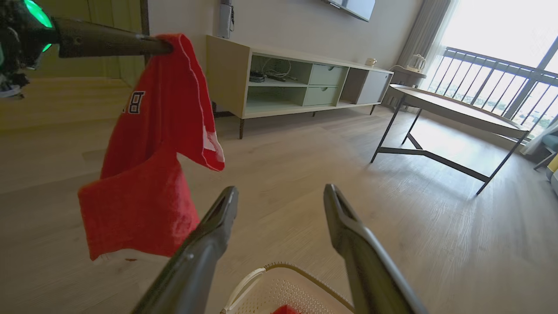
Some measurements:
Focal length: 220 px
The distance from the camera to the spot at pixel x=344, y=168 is 1272 mm.
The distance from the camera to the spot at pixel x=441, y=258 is 804 mm.
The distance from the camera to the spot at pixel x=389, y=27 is 2554 mm.
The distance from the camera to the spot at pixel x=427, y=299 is 641 mm.
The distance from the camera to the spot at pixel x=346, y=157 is 1411 mm.
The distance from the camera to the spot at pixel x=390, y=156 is 1574 mm.
